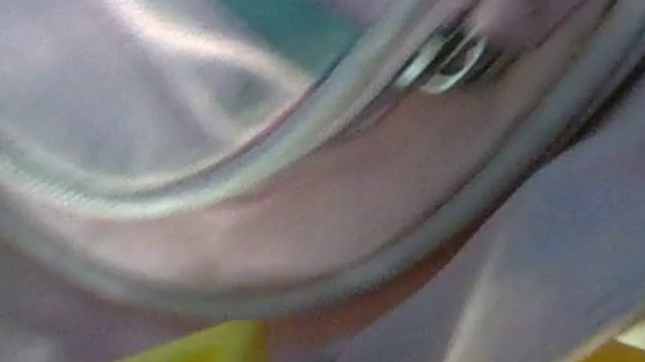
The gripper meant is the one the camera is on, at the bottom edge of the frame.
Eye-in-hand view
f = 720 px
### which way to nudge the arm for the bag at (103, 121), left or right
Left.

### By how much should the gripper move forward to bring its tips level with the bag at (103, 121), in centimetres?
4.4 cm.

